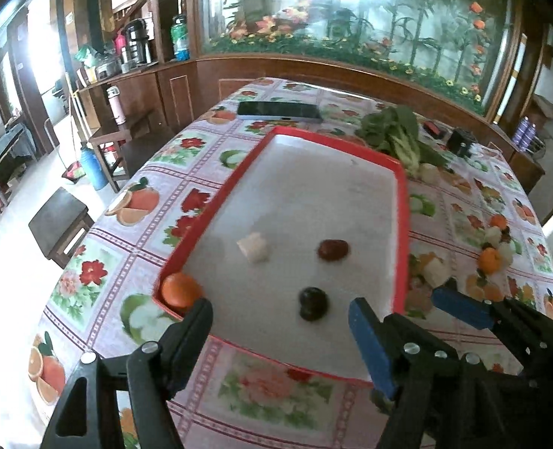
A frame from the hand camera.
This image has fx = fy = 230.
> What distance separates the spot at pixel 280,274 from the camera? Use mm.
The camera is 213mm from the spot at pixel 280,274.
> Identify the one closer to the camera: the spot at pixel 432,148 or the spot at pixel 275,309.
It looks like the spot at pixel 275,309 is nearer.
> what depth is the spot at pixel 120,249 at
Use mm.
The depth is 215mm.
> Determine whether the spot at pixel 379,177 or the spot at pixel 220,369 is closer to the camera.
It's the spot at pixel 220,369.
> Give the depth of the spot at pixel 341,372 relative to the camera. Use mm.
It's about 157mm away.
